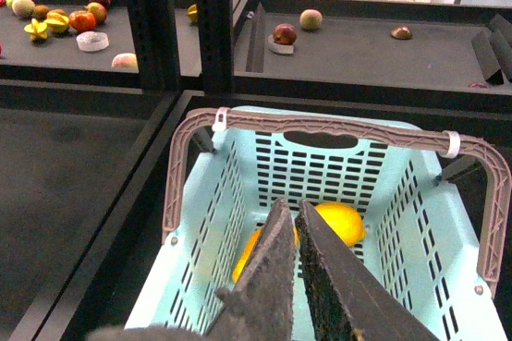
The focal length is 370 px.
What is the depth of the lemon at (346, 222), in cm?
52.1
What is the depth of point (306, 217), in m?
0.089
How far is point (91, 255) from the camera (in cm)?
48.3
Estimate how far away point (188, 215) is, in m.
0.367
